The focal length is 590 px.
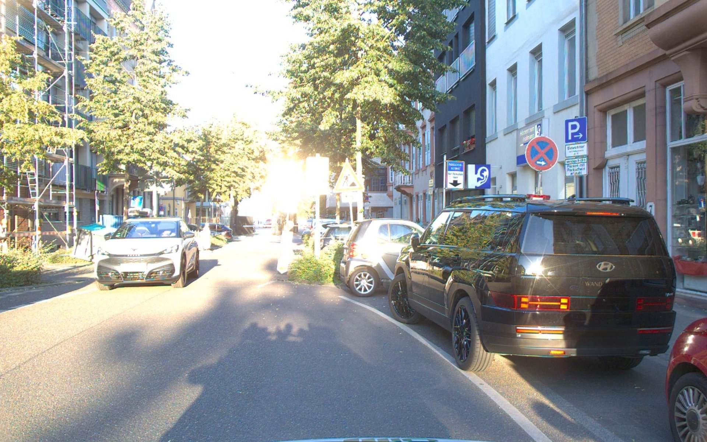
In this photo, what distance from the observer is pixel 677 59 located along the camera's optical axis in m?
9.17

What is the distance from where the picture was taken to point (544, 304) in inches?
204

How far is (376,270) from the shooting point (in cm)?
1241

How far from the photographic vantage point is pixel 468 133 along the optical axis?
25.3m

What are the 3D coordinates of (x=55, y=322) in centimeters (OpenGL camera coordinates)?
(-456, -150, -891)

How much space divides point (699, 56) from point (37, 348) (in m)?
9.82

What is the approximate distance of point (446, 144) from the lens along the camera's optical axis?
97.0 ft

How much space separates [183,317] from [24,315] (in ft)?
9.51

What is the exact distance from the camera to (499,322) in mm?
5437

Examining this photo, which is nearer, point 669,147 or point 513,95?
point 669,147

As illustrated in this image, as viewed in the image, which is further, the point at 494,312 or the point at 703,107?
the point at 703,107

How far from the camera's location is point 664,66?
1123 cm

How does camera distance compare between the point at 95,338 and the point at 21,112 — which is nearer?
the point at 95,338

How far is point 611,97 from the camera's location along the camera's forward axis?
43.3ft

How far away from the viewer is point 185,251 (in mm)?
13648

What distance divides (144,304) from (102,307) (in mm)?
700

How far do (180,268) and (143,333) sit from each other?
5603 millimetres

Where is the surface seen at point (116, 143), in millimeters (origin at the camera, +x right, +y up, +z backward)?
(-9834, 2862, -24057)

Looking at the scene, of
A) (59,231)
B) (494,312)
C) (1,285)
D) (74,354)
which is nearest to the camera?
(494,312)

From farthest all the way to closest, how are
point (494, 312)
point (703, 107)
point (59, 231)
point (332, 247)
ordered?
point (59, 231), point (332, 247), point (703, 107), point (494, 312)

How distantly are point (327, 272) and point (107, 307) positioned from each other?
19.0 feet

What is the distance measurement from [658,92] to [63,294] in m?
12.8

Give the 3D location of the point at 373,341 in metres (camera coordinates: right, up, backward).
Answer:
(0.18, -1.50, -7.53)
